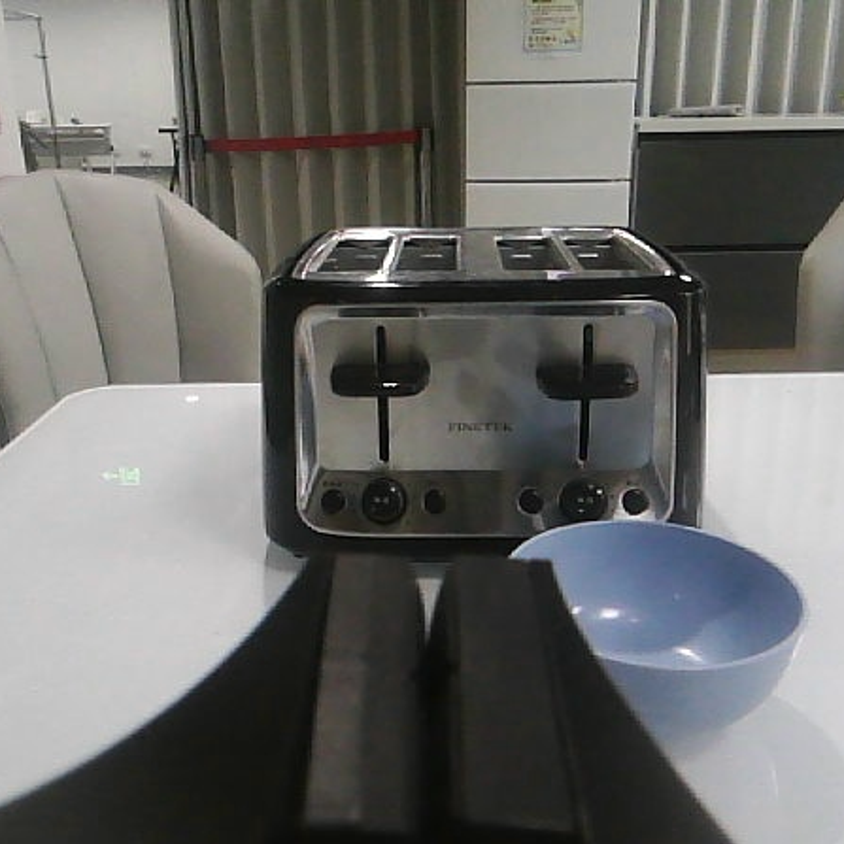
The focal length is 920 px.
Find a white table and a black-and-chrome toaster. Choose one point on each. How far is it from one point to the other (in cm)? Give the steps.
White table: pixel (91, 588), depth ≈ 54.5 cm
Black-and-chrome toaster: pixel (482, 414), depth ≈ 52.7 cm
Offset in the image plane ≈ 25.0 cm
Depth offset = 54.5 - 52.7 = 1.8 cm
Straight-line distance = sqrt(offset in the image plane^2 + depth offset^2) = sqrt(25.0^2 + 1.8^2) = 25.1 cm
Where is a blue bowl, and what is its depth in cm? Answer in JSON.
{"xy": [661, 620], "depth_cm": 47.4}
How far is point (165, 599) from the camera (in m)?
0.53
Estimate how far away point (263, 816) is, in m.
0.07
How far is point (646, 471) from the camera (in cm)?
53.5
